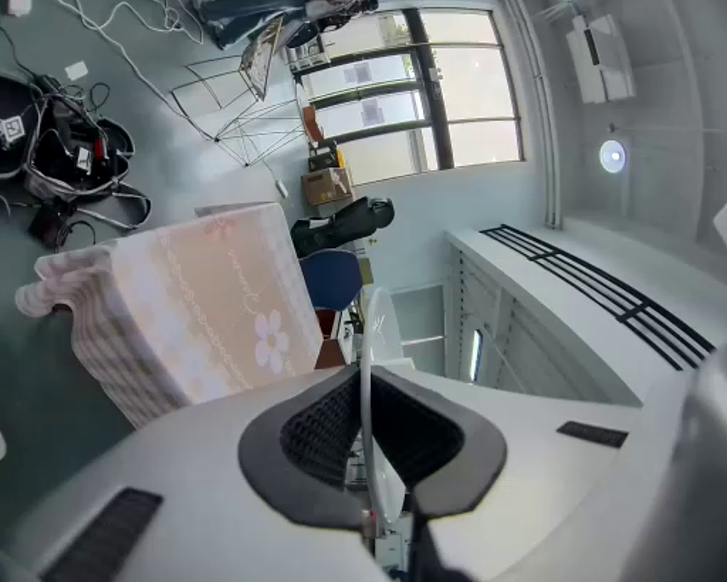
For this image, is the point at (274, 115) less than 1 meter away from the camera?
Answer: no
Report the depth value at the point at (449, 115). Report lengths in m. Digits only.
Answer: 2.94
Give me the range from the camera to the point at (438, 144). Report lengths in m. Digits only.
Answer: 3.23
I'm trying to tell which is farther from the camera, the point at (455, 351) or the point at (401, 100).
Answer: point at (455, 351)
